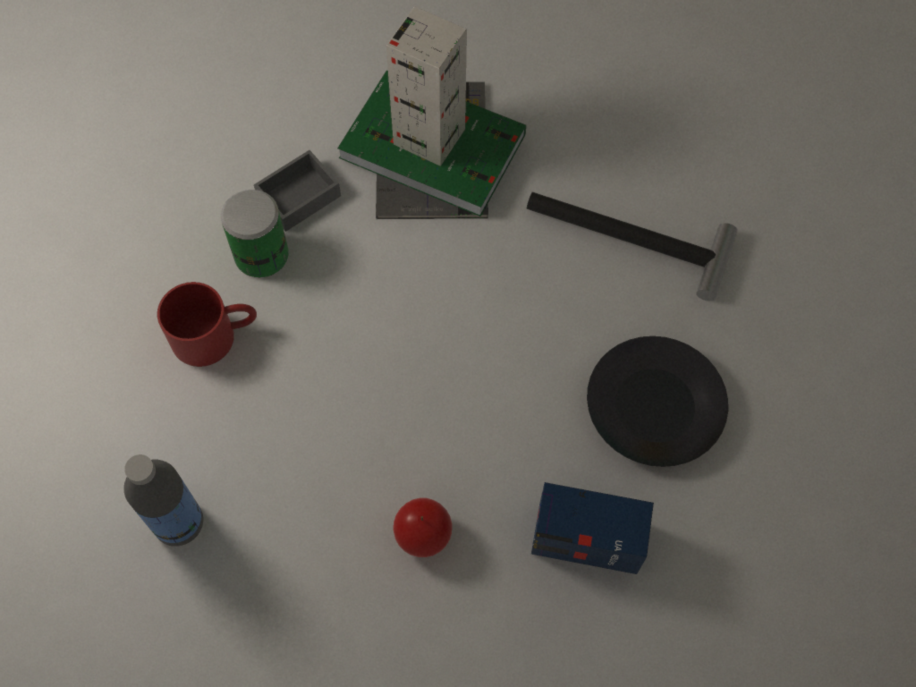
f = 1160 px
the camera and the book @ (460, 168) less than 100 cm apart?
Answer: no
the camera and the spot at (579, 496) less than 300 cm apart?
Answer: yes
the camera and the spot at (667, 203) less than 300 cm apart?
Answer: yes
the camera and the box @ (428, 84) less than 300 cm apart?
Answer: yes
the camera and the hammer @ (649, 240) less than 300 cm apart?
Answer: yes
